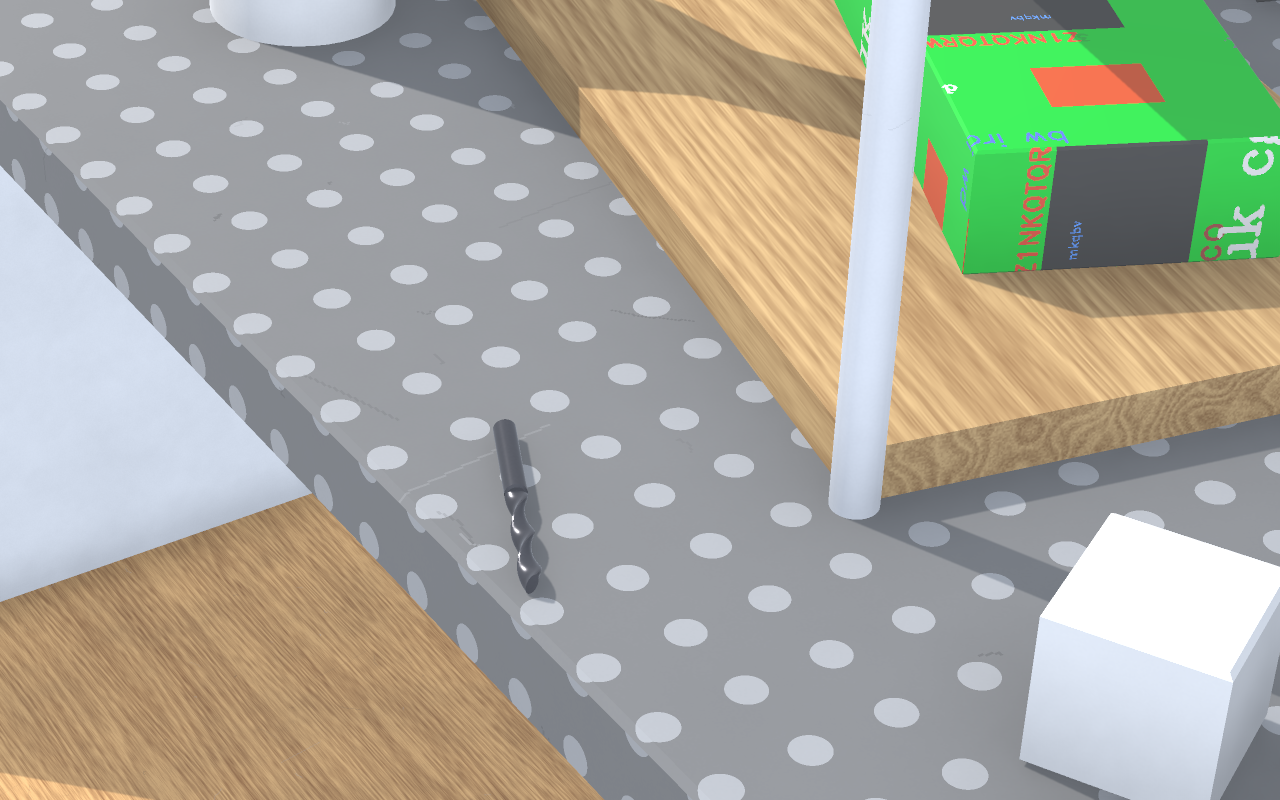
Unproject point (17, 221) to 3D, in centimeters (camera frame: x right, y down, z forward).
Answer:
(-35.5, -10.2, 161.4)

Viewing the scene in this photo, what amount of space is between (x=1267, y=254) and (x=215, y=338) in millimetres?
289

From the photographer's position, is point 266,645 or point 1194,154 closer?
point 1194,154

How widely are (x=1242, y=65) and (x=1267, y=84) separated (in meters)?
0.11

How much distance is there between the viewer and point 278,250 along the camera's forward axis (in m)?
0.79

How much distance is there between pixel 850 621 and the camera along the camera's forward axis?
2.180 feet

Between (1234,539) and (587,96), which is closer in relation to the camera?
(1234,539)

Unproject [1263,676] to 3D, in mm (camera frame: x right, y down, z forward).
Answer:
(136, 60, 619)

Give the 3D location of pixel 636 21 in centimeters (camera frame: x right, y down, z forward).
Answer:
(-0.1, -11.8, 88.2)

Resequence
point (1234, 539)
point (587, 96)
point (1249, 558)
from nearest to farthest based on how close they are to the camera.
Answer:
point (1249, 558)
point (1234, 539)
point (587, 96)

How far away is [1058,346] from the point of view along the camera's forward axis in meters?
0.74

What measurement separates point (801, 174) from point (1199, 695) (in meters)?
0.26

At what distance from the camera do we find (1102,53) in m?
0.79

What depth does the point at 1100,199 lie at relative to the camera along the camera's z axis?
756mm

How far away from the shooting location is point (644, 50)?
2.841ft

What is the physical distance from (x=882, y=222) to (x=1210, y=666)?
0.428 feet

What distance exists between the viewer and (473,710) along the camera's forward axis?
5.490 ft

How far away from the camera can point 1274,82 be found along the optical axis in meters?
0.90

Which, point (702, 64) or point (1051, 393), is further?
point (702, 64)

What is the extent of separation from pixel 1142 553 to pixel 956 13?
23.9 cm

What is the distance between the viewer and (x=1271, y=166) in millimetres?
758

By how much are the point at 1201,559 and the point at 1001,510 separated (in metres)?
0.09

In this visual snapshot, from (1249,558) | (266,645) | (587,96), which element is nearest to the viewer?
(1249,558)
